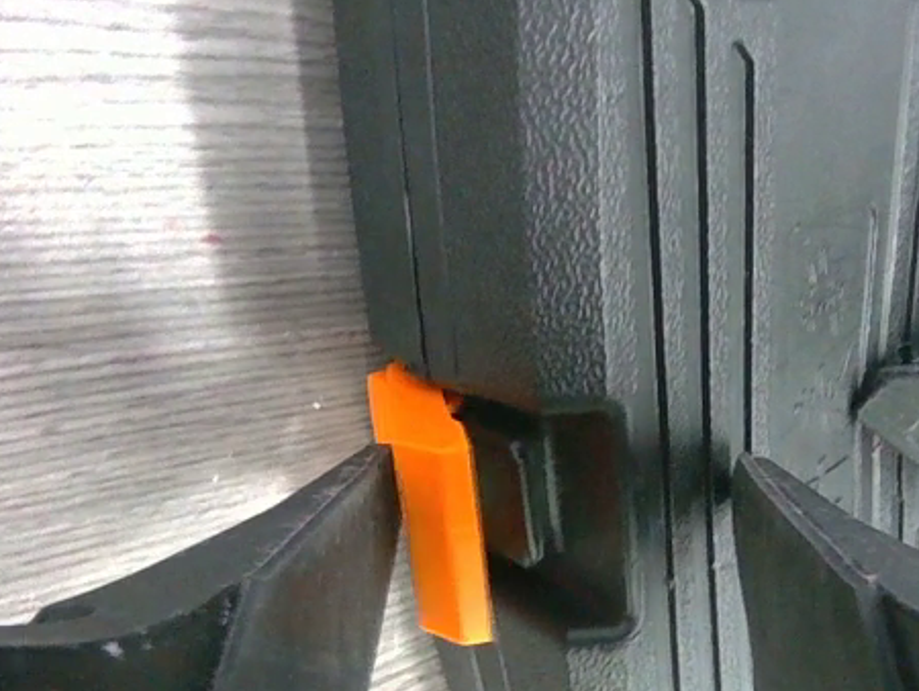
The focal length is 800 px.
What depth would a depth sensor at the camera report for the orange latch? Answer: 139 millimeters
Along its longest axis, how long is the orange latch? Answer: 49 millimeters
